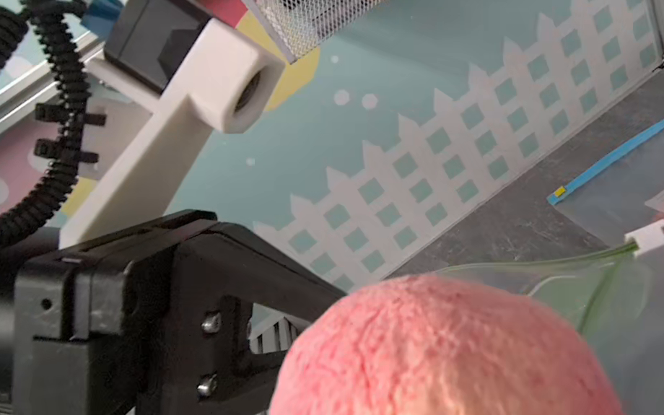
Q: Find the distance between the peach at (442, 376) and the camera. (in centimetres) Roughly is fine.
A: 7
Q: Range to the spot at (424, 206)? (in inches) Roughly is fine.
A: 30
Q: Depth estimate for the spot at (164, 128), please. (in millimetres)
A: 195
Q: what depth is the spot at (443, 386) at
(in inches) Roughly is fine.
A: 3
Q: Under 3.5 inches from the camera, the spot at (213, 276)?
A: No.
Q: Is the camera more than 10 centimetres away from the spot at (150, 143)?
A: Yes.
